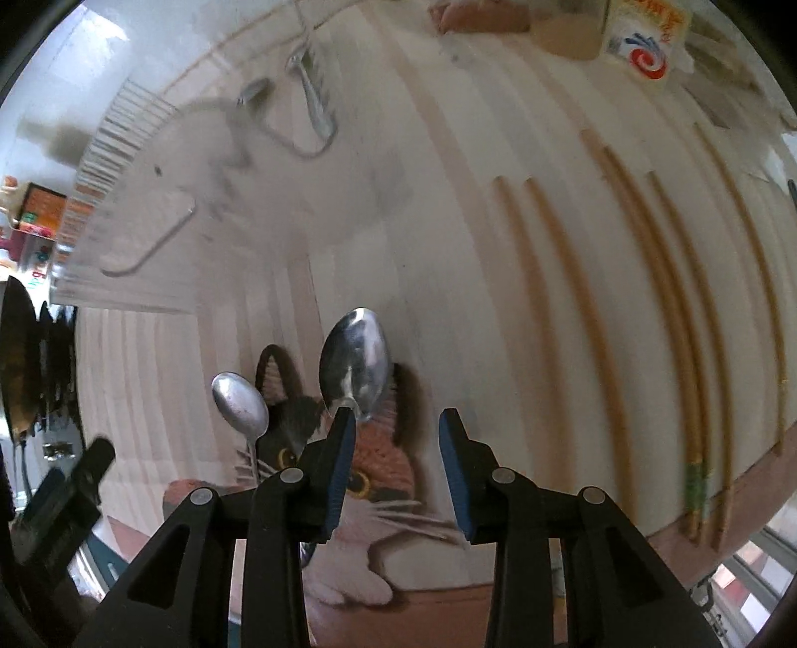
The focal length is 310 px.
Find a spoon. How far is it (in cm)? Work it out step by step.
Location: (355, 368)
Edge pixels: (320, 354), (391, 373)
Apparent size = √((391 - 320)² + (373 - 354)²) = 73 px
Physical size ≈ 2.9 cm
Distance from the camera = focal length · physical size / apparent size = 310 · 2.9 / 73 = 12.3 cm
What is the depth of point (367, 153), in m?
0.134
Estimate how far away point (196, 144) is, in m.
0.179
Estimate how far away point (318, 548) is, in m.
0.125
